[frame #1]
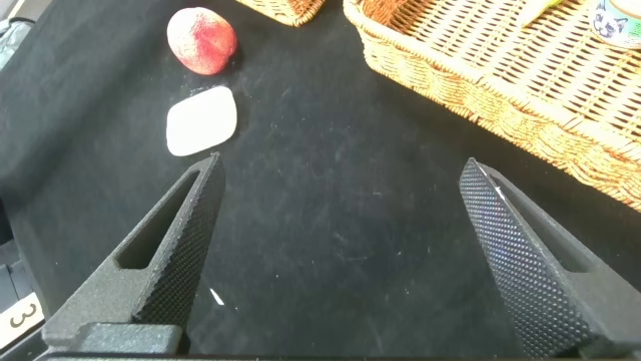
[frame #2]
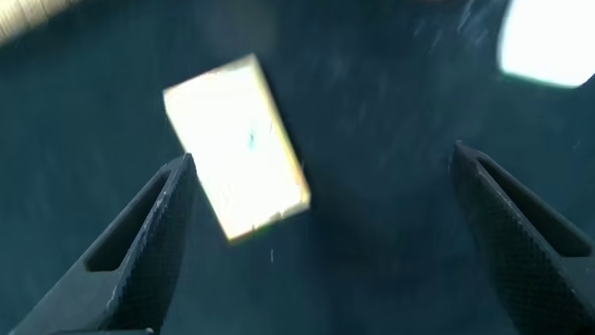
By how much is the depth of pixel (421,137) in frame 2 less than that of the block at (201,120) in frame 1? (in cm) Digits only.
13.6
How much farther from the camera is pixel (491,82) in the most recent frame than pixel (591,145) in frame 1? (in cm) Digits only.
5.1
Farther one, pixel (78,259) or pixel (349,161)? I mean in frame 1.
pixel (78,259)
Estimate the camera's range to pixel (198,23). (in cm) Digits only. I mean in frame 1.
34.1
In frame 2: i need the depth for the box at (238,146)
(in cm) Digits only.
22.9
